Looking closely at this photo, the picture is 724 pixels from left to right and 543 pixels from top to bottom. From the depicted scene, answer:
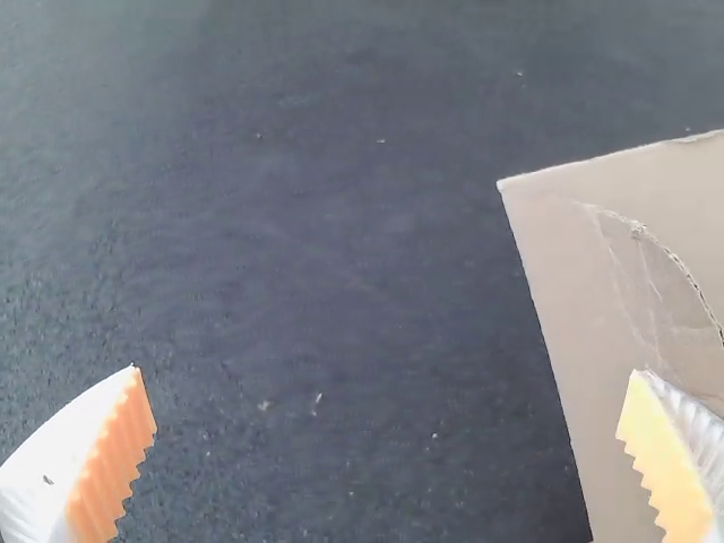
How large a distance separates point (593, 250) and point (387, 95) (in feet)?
0.74

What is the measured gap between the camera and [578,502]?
0.27 meters

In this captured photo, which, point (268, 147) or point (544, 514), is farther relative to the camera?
point (268, 147)

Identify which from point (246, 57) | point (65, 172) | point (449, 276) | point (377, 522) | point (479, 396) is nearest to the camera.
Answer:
point (377, 522)

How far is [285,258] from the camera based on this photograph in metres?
0.32

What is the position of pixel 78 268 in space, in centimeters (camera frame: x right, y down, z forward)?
(-17.7, -0.8, 31.6)

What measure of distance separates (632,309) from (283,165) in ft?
0.75

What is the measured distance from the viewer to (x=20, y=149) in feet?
1.17

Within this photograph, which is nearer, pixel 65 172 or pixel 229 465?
pixel 229 465

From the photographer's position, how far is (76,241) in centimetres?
32.4

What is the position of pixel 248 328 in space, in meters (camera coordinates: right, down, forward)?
(-0.070, 0.023, 0.302)

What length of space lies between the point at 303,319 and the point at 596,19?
12.68 inches

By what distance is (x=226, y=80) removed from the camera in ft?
1.25

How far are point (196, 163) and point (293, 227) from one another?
78 millimetres

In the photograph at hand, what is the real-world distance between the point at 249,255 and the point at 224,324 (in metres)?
0.04

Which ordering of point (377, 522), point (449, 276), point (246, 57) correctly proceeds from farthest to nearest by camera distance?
point (246, 57)
point (449, 276)
point (377, 522)

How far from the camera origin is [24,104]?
0.38 metres

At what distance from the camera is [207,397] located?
0.937 ft

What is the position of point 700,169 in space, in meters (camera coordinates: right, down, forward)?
(0.108, -0.039, 0.188)

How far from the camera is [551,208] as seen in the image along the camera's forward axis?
0.19 m

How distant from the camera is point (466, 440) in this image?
279mm

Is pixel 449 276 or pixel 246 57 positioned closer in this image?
pixel 449 276

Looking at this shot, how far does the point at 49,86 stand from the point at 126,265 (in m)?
0.19
